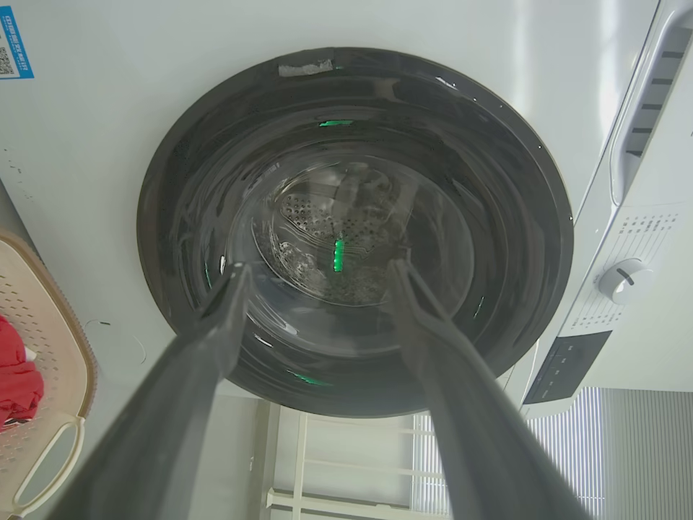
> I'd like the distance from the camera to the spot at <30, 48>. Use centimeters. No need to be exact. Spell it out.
Thirty-three centimetres.
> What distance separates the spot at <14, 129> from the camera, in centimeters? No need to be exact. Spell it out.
Thirty-nine centimetres.
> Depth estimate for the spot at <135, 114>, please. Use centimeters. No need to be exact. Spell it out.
Thirty-six centimetres.
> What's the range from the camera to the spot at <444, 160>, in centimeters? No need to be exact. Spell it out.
Thirty-five centimetres.
